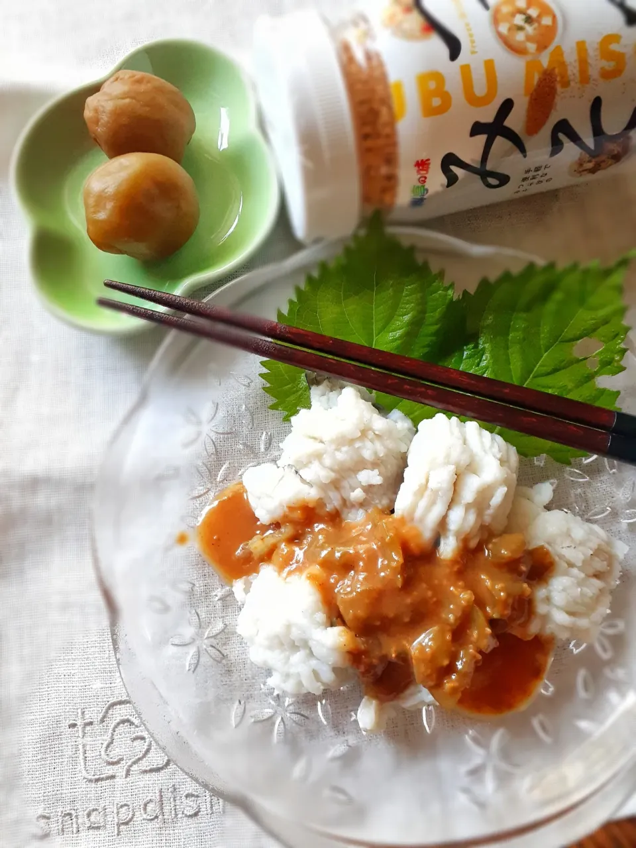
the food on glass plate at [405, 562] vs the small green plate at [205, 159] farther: The small green plate
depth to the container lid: 27 cm
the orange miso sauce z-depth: 27 cm
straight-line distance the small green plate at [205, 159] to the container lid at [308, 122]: 9 cm
